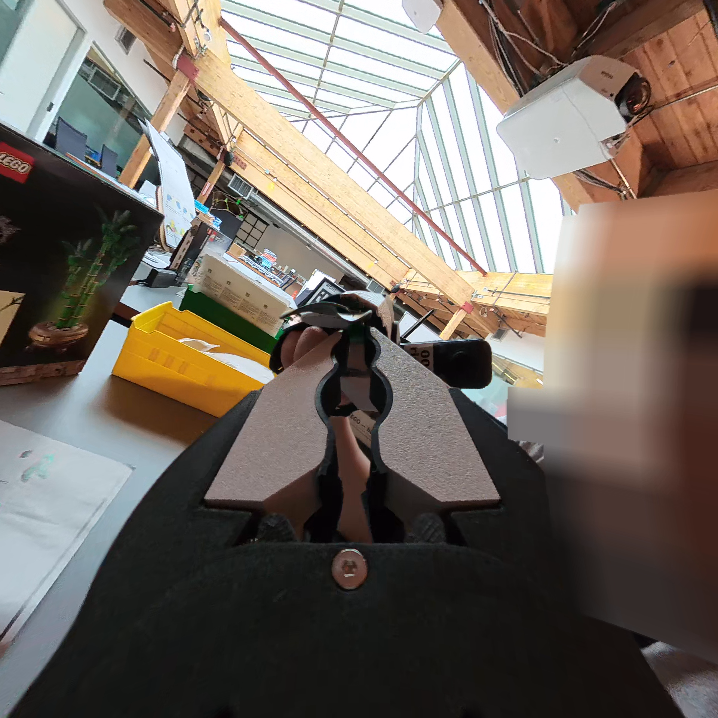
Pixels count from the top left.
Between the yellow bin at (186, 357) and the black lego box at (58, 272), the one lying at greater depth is the yellow bin.
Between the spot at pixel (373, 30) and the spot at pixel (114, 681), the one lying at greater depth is the spot at pixel (373, 30).
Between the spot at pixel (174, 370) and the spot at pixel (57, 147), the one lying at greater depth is the spot at pixel (57, 147).
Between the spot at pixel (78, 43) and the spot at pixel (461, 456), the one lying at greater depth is the spot at pixel (78, 43).
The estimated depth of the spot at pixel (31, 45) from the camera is 406.5 centimetres.
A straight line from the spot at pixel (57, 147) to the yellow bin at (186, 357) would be 432.5 centimetres long.
